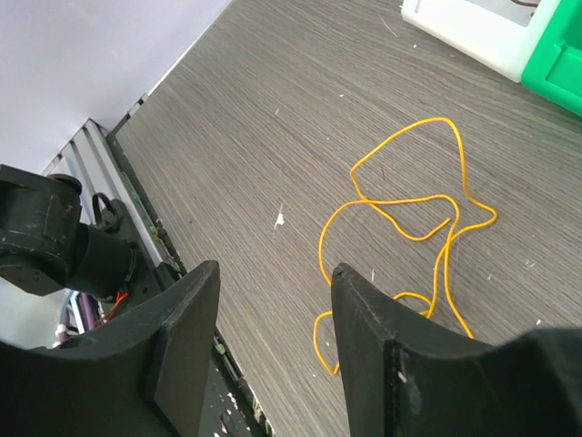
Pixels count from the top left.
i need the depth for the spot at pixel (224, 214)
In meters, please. 0.376 m
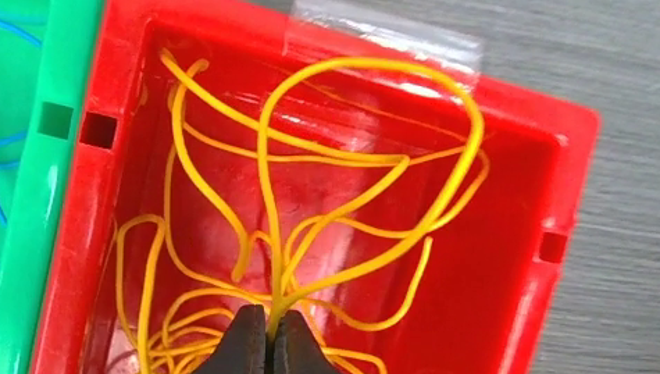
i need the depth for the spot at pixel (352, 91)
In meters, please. 0.159 m
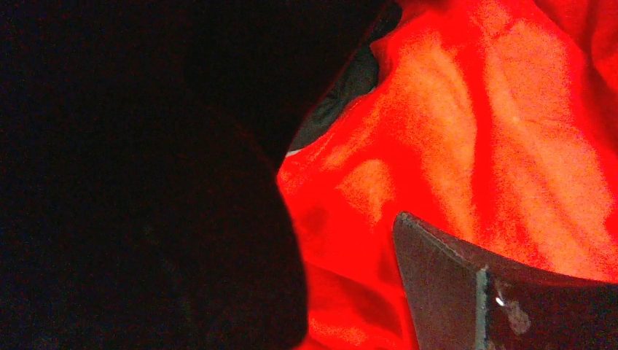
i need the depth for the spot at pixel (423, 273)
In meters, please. 0.111 m
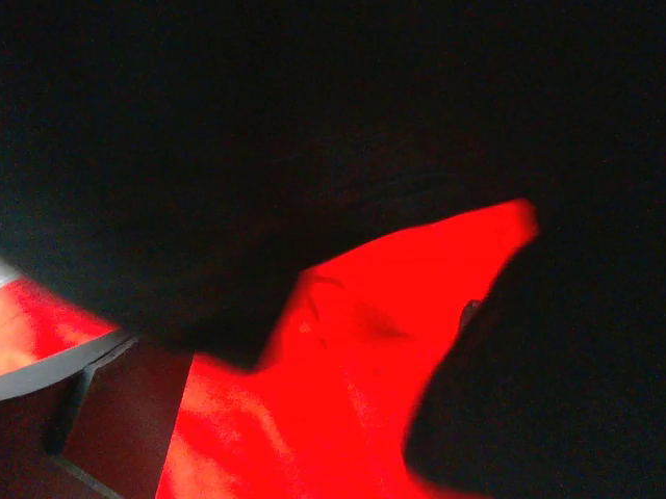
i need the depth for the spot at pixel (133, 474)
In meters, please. 0.103 m
